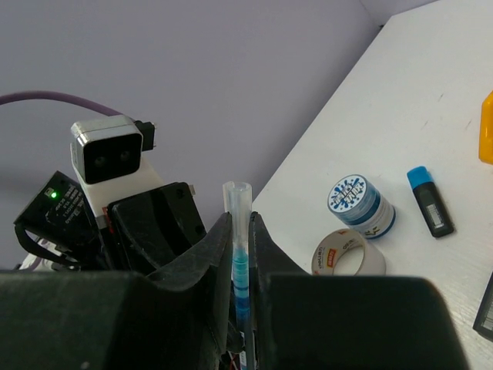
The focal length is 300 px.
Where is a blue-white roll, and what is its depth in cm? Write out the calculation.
Pixel: (358, 204)
Edges: (336, 183), (385, 232)
Size in the image = √((385 - 336)² + (232 - 183)²) = 69 px
Actual size ≈ 9.2 cm
Depth = focal length · actual size / size in the image = 300 · 9.2 / 69 = 40.0 cm
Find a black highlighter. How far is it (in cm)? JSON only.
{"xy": [427, 194], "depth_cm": 37.6}
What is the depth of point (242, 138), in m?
0.737
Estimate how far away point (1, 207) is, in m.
0.575
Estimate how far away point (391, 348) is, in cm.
2.9
